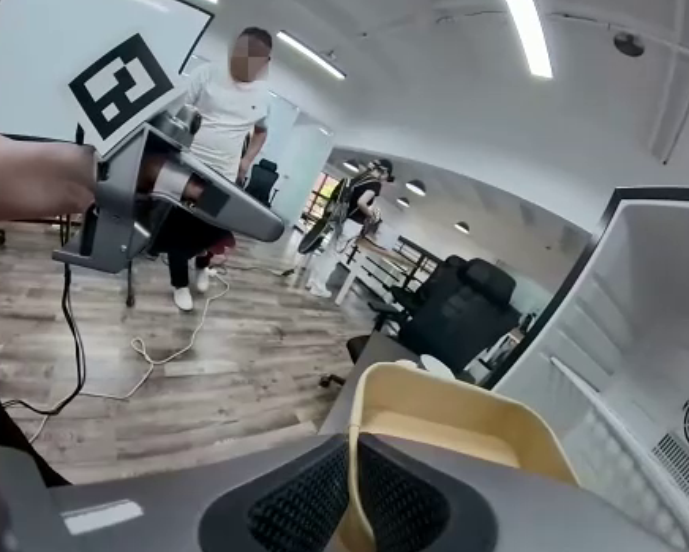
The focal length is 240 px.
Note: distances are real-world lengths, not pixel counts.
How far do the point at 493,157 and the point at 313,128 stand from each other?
3672 mm

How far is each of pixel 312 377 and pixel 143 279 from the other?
144.1cm

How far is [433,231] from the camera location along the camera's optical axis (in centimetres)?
474.1

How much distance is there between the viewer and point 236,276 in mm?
2226

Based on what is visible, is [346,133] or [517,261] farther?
[346,133]

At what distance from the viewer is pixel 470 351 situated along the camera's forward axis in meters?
1.131

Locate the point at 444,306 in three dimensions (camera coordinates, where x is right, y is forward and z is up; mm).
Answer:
(582, 1307, -165)

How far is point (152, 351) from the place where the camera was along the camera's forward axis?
1.021m

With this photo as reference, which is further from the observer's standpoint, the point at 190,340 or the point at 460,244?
the point at 460,244

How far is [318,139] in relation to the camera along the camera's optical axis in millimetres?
4860

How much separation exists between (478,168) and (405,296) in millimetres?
1919

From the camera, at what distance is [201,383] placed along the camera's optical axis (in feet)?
3.352

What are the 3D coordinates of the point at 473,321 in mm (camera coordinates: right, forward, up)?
(698, 1173, -235)

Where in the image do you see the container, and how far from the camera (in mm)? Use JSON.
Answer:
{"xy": [459, 426], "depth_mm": 142}

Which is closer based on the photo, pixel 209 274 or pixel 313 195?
pixel 209 274

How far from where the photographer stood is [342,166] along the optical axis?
5095 millimetres

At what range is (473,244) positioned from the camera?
4.261 metres

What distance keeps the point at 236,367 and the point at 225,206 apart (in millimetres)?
1322
